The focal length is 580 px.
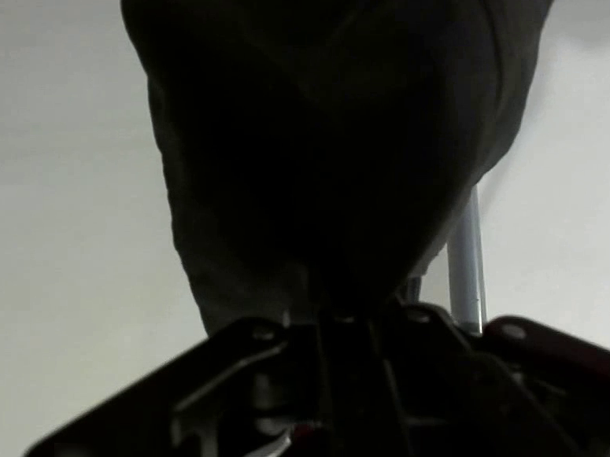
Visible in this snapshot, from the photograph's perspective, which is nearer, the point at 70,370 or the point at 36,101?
the point at 70,370

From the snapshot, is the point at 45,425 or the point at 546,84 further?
the point at 546,84

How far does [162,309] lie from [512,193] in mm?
425

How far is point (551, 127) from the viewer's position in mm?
714

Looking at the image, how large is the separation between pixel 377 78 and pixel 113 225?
614mm

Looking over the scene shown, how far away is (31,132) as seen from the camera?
74.8 cm

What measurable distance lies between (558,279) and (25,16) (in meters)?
0.790

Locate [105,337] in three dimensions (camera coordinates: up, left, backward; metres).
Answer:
(-0.128, 0.233, -0.652)

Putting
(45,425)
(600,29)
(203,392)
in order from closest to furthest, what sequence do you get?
(203,392) < (45,425) < (600,29)

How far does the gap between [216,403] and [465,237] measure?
1.442ft

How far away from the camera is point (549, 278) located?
65.4cm

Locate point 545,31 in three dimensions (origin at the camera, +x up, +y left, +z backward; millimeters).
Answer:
(245, -297, -759)

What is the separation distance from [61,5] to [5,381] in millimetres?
535

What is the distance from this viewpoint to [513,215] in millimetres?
679

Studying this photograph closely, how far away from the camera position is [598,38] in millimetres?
753

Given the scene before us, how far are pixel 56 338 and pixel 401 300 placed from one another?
24.02 inches

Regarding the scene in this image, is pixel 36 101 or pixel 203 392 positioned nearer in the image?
pixel 203 392

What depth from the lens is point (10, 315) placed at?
66.4 cm

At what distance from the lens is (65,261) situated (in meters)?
0.684

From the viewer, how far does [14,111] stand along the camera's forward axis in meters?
0.760

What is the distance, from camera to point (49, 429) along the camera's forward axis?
61.9 cm

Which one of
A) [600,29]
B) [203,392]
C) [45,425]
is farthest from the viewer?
[600,29]

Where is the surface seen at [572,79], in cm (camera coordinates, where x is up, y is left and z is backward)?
(17.9, -31.8, -73.4)
